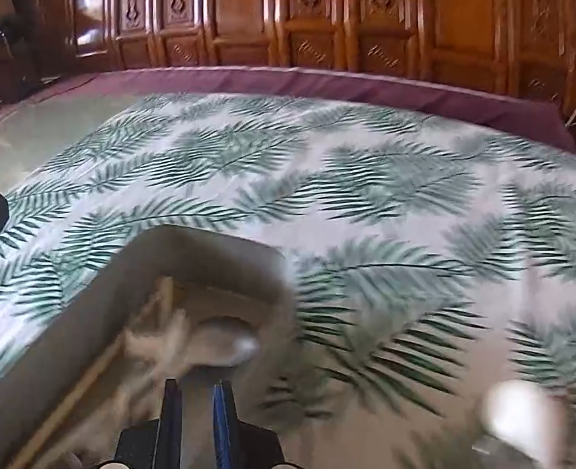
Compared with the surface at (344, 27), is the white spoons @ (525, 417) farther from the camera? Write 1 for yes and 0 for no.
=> 0
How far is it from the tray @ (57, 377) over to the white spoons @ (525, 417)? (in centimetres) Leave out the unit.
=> 27.9
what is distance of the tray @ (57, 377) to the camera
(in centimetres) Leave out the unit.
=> 21.1
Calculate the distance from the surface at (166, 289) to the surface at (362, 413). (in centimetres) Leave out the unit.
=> 16.0
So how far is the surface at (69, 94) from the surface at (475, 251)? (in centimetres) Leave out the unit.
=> 143.2
